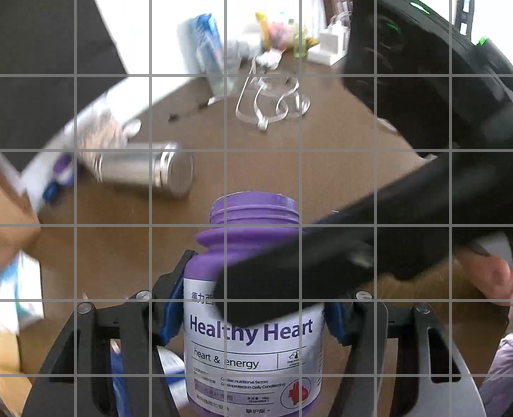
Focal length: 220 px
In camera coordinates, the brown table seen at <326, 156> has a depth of 28 cm.
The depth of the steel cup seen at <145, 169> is 23 cm.
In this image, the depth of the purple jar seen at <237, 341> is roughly 6 cm.
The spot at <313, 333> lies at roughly 7 cm from the camera.
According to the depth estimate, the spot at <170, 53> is 39 cm from the camera.
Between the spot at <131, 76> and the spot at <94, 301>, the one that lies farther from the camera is the spot at <131, 76>.
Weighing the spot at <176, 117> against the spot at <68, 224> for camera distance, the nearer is the spot at <68, 224>.
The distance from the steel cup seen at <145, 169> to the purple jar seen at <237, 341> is 23 cm.
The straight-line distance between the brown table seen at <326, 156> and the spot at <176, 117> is 29 cm.
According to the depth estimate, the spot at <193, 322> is 7 cm from the camera.
